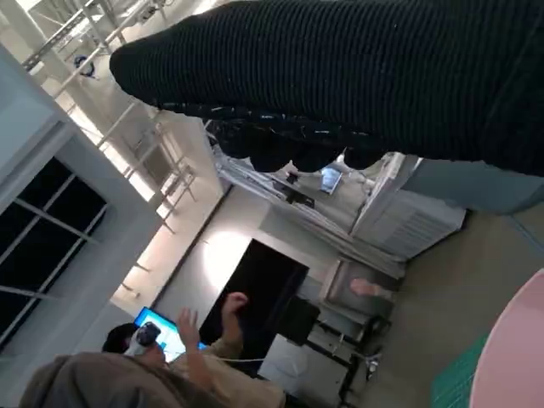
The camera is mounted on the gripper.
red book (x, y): not visible
viewer distance to pixel 352,116: 0.065 metres
camera-to-pixel 151,73 distance: 0.079 metres
